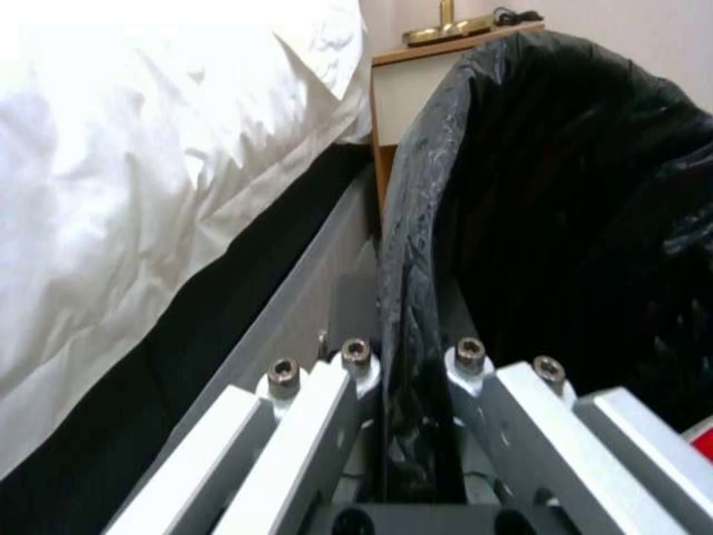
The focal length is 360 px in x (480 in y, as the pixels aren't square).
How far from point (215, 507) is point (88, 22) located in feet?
1.20

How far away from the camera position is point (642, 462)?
0.07m

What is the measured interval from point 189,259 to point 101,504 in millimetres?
190

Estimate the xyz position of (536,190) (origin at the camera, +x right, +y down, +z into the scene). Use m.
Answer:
(0.089, -0.028, 0.176)

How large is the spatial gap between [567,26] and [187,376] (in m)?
1.14

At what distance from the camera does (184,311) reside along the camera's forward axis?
435mm

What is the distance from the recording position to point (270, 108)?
1.723 ft

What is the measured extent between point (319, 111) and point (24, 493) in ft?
1.84

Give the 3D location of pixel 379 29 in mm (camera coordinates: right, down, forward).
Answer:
(78, -558, 1131)

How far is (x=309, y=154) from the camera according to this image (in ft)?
2.16

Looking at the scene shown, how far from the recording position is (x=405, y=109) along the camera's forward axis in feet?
2.90

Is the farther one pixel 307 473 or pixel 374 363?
pixel 374 363

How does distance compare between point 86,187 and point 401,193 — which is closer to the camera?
point 401,193

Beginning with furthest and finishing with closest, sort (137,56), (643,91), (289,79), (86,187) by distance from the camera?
1. (289,79)
2. (137,56)
3. (86,187)
4. (643,91)

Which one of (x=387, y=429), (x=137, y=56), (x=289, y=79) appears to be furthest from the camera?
(x=289, y=79)

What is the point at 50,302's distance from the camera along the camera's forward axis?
24.7 centimetres

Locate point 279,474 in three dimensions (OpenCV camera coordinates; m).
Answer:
(-0.014, 0.029, 0.066)

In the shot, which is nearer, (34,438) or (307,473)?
(307,473)

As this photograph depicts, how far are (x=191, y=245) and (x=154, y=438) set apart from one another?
16.4 cm

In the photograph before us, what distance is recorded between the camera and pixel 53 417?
0.854 feet

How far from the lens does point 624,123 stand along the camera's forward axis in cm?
16.4

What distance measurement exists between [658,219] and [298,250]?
585 mm

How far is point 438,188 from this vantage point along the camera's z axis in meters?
0.11
